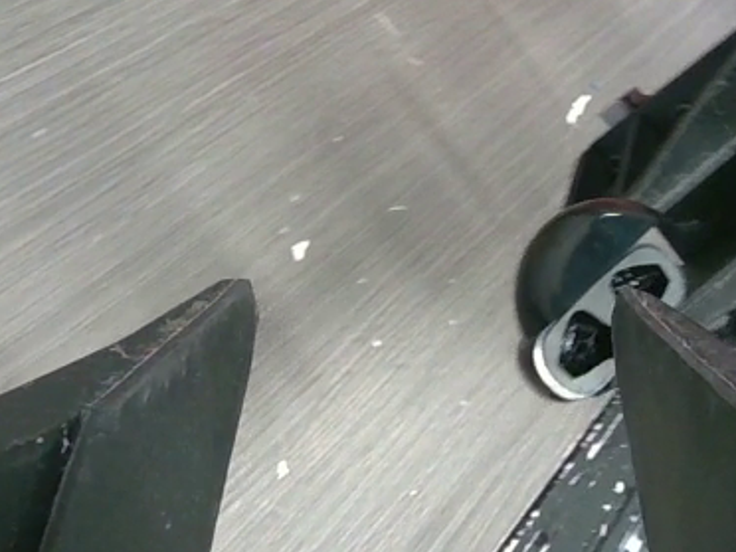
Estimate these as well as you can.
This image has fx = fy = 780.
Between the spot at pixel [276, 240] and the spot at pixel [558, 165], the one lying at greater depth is the spot at pixel [558, 165].
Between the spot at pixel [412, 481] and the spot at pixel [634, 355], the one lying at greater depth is the spot at pixel [412, 481].
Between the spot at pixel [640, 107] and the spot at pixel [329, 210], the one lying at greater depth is the spot at pixel [329, 210].
